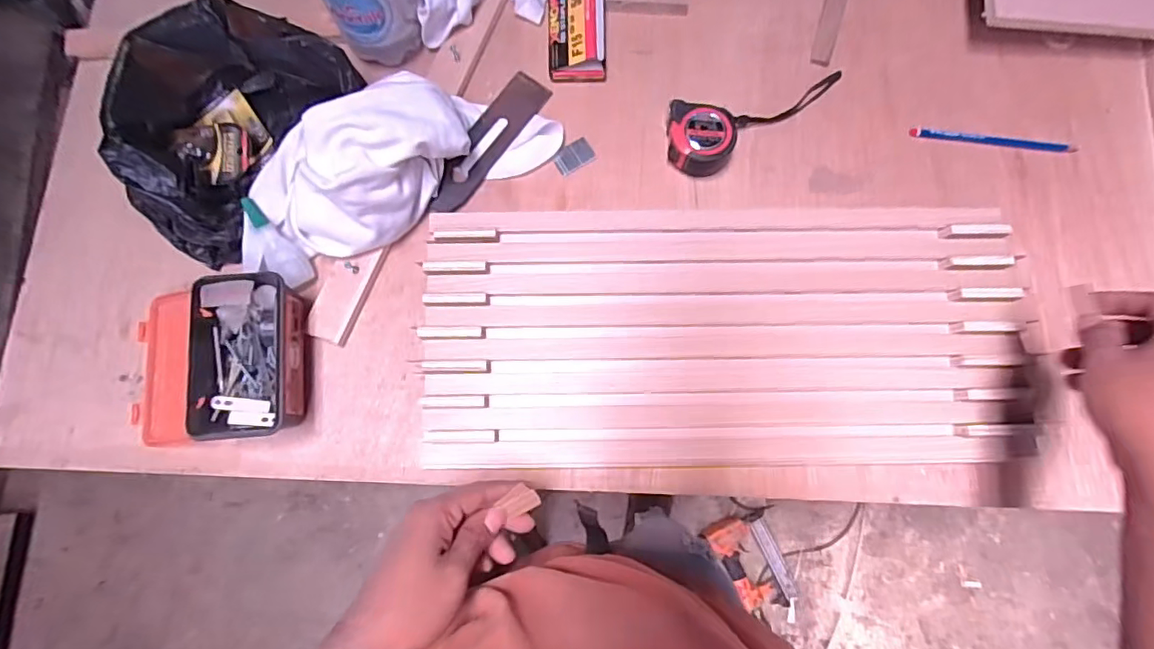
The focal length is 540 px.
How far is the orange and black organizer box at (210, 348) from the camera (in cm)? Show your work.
Endpoints: (143, 356), (310, 356)
Actual size ≈ 15.3 cm
Size in pixels = 310 - 143 = 167 px
Distance from the camera = focal length × actual size / size in pixels = 540 × 15.3 / 167 = 49.5 cm
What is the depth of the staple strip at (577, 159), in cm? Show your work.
Endpoints: (556, 167), (591, 146)
Actual size ≈ 4.4 cm
Size in pixels = √((591 - 556)² + (167 - 146)²) = 41 px
Distance from the camera = focal length × actual size / size in pixels = 540 × 4.4 / 41 = 58.0 cm
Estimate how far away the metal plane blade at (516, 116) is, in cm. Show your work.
Endpoints: (536, 80), (431, 212)
Actual size ≈ 17.7 cm
Size in pixels = √((536 - 431)² + (212 - 80)²) = 169 px
Distance from the camera = focal length × actual size / size in pixels = 540 × 17.7 / 169 = 56.6 cm
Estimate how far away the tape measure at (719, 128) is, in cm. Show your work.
Endpoints: (668, 108), (840, 79)
Actual size ≈ 18.3 cm
Size in pixels = √((840 - 668)² + (108 - 79)²) = 174 px
Distance from the camera = focal length × actual size / size in pixels = 540 × 18.3 / 174 = 56.8 cm
